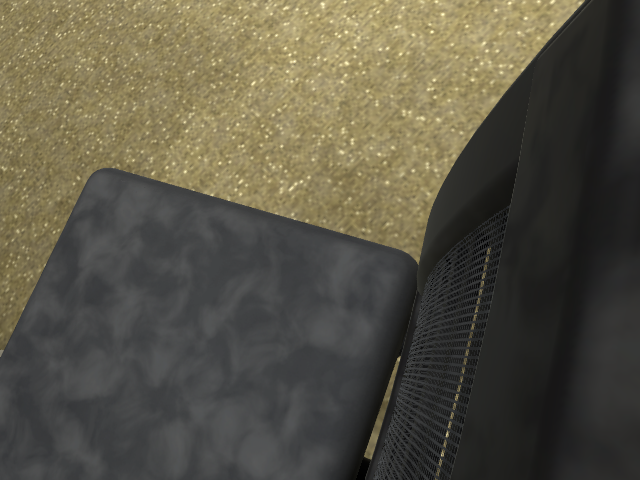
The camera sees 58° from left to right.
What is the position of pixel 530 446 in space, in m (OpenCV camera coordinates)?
(0.041, 0.040, 0.112)

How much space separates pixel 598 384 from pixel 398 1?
1.232 meters

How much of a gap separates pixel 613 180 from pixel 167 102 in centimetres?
128.8

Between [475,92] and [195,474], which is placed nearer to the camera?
[195,474]

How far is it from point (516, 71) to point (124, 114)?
0.860 metres

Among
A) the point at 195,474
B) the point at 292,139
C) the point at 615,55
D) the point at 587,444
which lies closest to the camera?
the point at 587,444

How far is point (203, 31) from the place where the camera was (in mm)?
1340

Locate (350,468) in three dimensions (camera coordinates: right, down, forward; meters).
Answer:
(0.029, 0.215, 0.539)

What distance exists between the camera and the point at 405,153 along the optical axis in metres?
1.095

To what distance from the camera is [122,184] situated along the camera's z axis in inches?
27.66

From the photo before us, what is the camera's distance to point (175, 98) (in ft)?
4.263

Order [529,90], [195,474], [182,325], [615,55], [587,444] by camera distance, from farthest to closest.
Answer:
[182,325] → [195,474] → [529,90] → [615,55] → [587,444]

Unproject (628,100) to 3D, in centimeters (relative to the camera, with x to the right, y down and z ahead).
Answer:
(6.5, -2.9, 12.1)

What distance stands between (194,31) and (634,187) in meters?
1.371

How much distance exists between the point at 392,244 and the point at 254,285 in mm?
482

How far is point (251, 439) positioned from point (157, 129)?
2.960 ft

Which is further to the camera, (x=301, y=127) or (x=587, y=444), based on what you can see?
(x=301, y=127)

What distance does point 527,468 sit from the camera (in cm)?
11.1

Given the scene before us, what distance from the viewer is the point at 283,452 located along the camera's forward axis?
0.545 m

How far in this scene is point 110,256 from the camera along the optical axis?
26.48 inches

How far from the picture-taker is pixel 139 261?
2.162 ft

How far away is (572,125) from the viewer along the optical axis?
0.139 meters

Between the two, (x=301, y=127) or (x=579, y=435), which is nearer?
(x=579, y=435)
